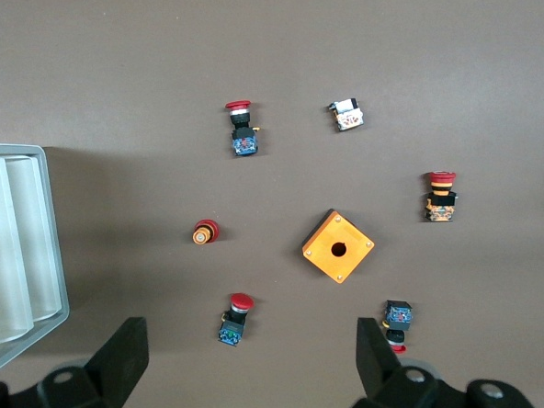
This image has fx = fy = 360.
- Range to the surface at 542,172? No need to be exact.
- around 54 centimetres
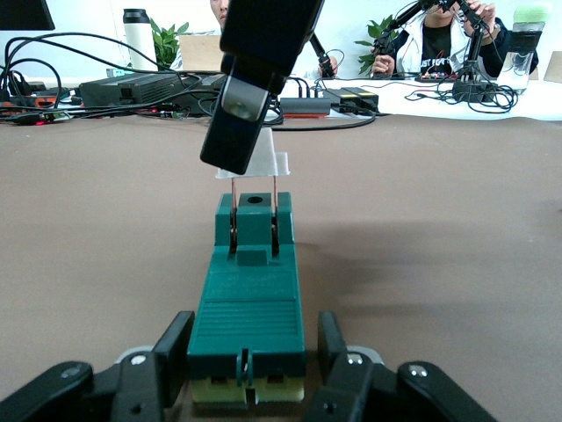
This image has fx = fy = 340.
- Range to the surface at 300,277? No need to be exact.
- around 21 centimetres
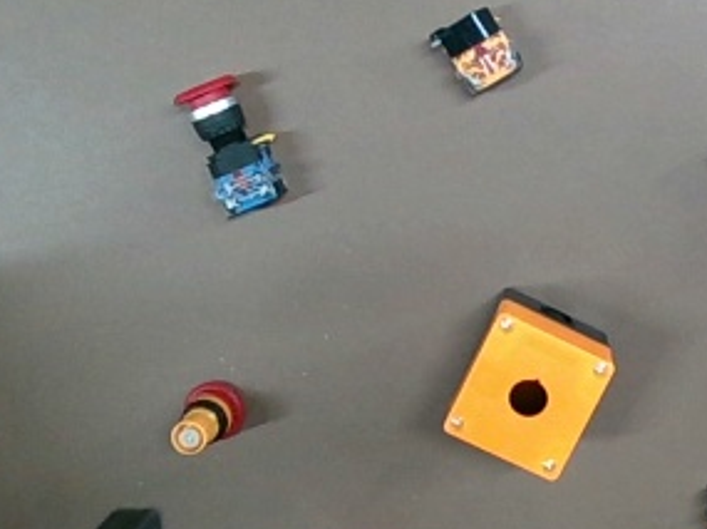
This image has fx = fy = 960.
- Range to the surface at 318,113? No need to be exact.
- around 59 centimetres
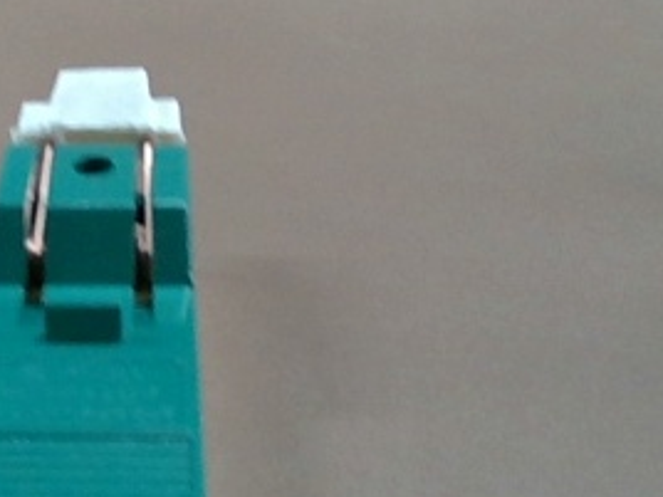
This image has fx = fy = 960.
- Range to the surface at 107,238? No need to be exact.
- around 19 centimetres
